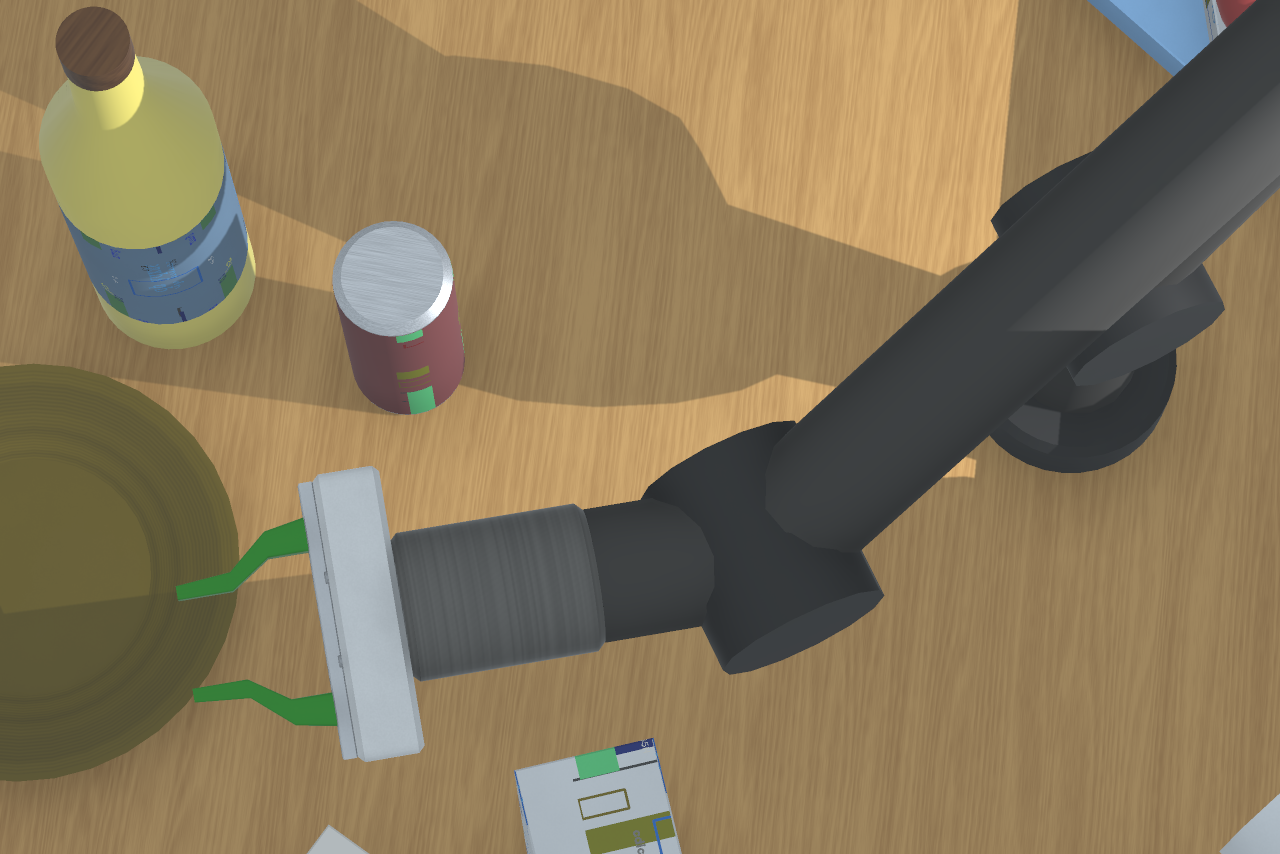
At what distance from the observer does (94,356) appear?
74.85 inches

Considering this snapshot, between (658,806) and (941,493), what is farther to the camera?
(941,493)

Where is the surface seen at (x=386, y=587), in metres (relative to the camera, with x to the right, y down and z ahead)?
(-0.102, 0.064, 1.620)

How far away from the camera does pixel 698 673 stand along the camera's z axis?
6.102 ft

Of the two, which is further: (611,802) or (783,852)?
(783,852)

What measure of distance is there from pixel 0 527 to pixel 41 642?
5.9cm

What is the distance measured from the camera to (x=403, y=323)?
1766 mm

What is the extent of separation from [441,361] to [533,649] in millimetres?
247

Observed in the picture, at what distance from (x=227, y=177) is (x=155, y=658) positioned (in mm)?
230

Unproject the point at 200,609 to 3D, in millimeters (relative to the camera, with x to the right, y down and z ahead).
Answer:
(-202, 84, 1854)

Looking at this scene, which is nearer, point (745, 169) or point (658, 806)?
point (658, 806)

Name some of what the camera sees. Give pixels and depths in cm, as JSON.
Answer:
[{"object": "can", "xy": [400, 316], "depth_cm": 176.6}]

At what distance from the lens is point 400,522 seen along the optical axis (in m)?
1.879

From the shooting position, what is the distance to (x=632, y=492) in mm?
1883

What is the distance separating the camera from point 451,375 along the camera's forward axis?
6.122 feet

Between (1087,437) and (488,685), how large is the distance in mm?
298

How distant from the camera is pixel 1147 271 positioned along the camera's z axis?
1.554m

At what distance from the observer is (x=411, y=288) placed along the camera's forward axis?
1.770 m
